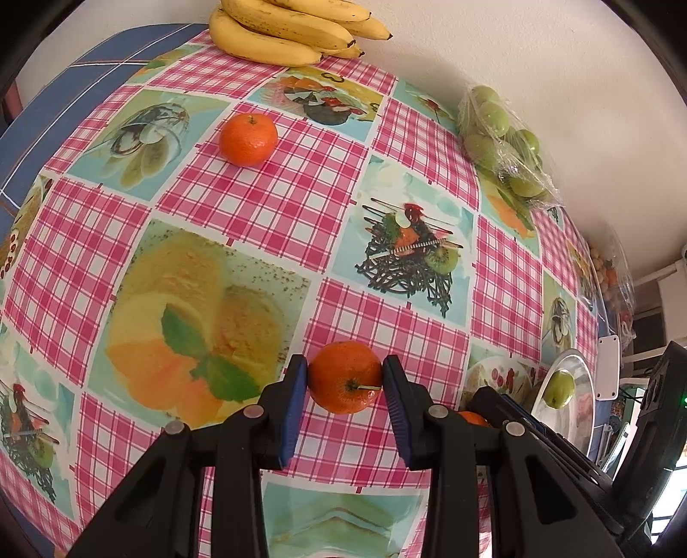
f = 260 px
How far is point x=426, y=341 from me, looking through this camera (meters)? 0.175 meters
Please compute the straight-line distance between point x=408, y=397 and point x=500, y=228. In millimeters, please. 237 millimeters
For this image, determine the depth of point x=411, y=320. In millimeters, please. 174 millimeters
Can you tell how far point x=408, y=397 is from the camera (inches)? 3.3 inches
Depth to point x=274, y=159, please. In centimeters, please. 17.0 centimeters
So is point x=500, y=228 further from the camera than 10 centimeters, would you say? yes
